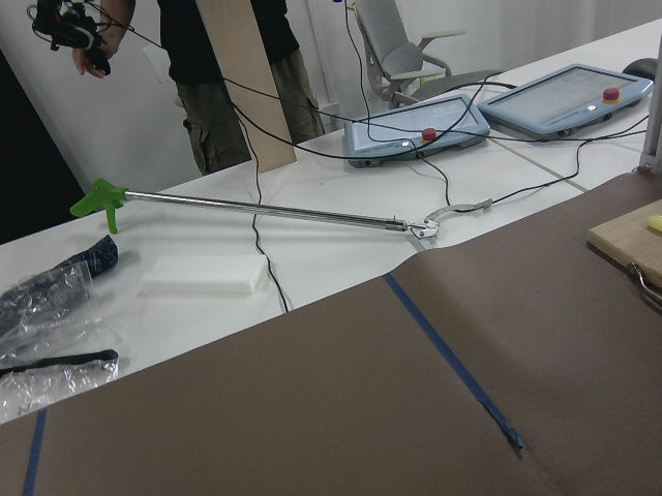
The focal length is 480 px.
nearer to lens (the surface at x=606, y=141 / the surface at x=25, y=116) ... The surface at x=606, y=141
the surface at x=332, y=29 distance from viewpoint ... 226.0 centimetres
the surface at x=152, y=319-the surface at x=44, y=247 closer to camera ... The surface at x=152, y=319
